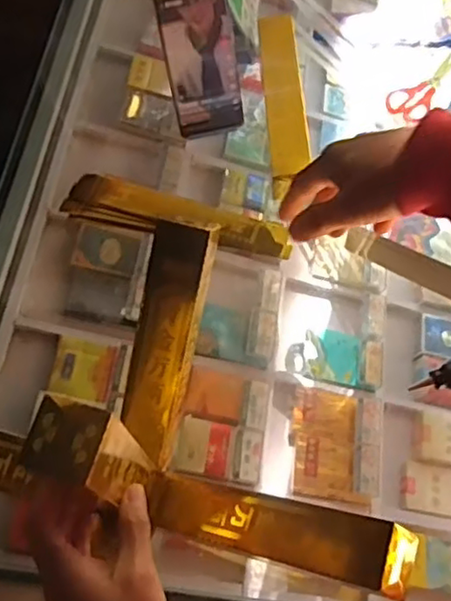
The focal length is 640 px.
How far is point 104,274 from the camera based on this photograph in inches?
28.76

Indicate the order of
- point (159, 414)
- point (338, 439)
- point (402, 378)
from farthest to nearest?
point (402, 378) → point (338, 439) → point (159, 414)

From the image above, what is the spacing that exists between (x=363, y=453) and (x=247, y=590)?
0.19 meters

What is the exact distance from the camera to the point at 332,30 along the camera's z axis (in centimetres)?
78.4

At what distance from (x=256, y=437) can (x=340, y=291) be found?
21.9cm

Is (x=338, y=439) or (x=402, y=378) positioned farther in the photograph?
(x=402, y=378)

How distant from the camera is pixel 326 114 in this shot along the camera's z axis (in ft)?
2.88

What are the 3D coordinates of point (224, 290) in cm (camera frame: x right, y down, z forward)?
(0.0, -1.1, 74.1)

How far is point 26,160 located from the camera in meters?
0.75

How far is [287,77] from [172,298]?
1.116ft

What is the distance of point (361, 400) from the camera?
0.72 m

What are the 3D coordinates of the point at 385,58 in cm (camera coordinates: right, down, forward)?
(18.9, -28.5, 75.9)

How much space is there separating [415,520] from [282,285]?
30.7 centimetres

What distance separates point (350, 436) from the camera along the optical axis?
69.8cm

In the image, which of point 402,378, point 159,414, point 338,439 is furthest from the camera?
point 402,378

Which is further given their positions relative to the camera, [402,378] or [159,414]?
[402,378]

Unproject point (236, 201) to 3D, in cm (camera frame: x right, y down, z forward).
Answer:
(1.5, -12.0, 79.0)

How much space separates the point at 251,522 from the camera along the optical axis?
0.45m

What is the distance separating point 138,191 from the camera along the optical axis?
0.71 m

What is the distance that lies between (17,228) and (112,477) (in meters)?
0.38

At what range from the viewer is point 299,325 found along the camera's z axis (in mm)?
756

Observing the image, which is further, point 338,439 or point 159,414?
point 338,439

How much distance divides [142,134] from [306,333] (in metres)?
0.32
